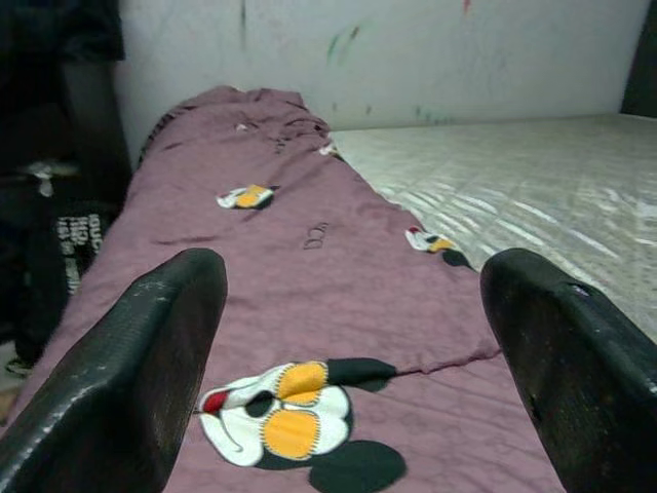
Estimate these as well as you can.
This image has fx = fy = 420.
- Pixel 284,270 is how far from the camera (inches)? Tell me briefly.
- The estimated depth of pixel 284,270 from the camera is 18.3 inches.
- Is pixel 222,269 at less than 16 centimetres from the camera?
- yes
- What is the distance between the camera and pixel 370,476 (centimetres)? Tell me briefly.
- Looking through the camera, pixel 370,476 is about 23.7 centimetres away.
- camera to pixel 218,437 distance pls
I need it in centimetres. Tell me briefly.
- The distance between the lens and pixel 218,437 is 26.7 centimetres.
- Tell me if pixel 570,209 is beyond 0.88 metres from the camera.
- no
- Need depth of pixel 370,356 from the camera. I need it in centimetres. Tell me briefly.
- From the lens, pixel 370,356 is about 32.7 centimetres away.
